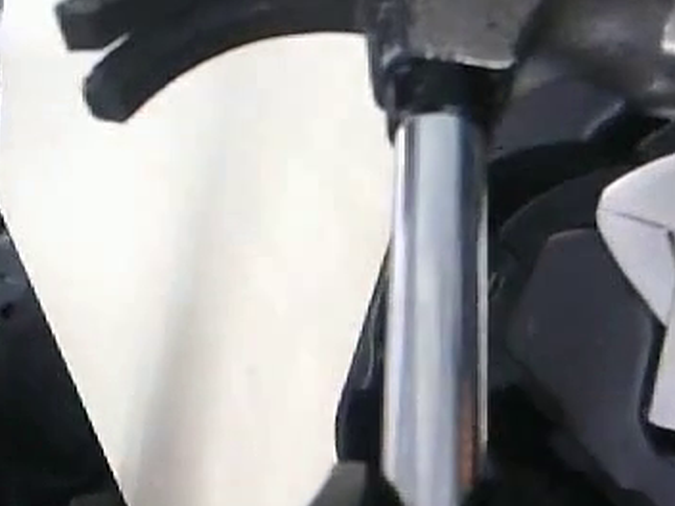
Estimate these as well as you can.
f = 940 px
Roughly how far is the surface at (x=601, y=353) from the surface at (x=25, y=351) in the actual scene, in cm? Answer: About 75.1 cm.
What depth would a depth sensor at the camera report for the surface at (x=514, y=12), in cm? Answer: About 11.3 cm.
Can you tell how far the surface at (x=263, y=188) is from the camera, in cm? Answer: About 37.2 cm.
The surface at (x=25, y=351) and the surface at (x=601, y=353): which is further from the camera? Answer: The surface at (x=25, y=351).
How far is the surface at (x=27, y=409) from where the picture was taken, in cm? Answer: About 89.3 cm.
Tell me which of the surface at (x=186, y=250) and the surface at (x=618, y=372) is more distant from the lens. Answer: The surface at (x=186, y=250).
